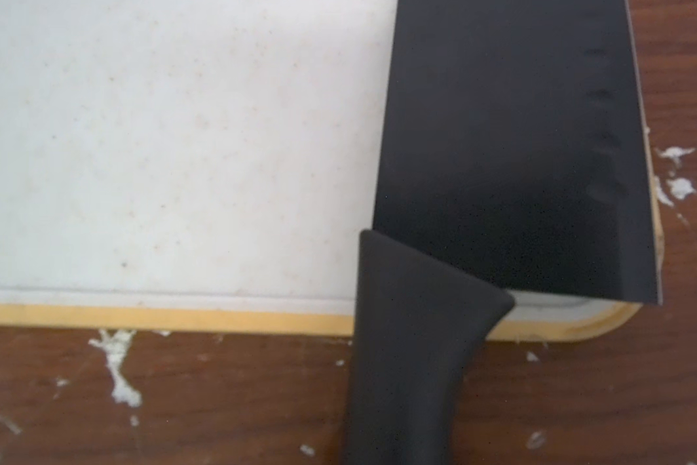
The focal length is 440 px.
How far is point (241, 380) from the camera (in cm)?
10.9
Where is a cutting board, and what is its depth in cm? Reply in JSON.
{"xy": [65, 42], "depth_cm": 13.4}
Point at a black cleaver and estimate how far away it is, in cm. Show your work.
Location: (515, 182)
Endpoints: (374, 221), (658, 294)
Size in the image = sqrt((658 - 374)**2 + (294 - 221)**2) = 293 px
Actual size ~ 7.2 cm
Depth = focal length * actual size / size in the image = 440 * 7.2 / 293 = 10.8 cm
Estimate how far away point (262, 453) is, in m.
0.104
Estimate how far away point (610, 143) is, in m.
0.118
